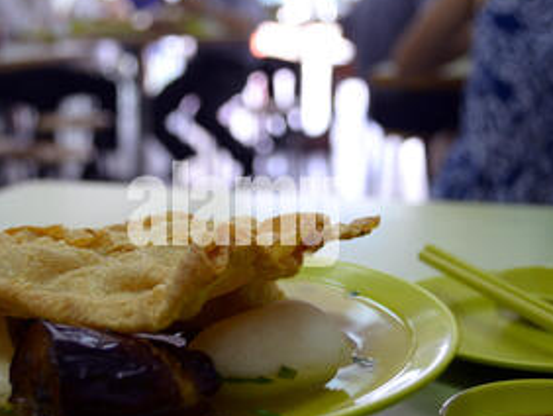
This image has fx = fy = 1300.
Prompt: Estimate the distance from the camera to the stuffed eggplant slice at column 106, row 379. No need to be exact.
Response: About 36cm

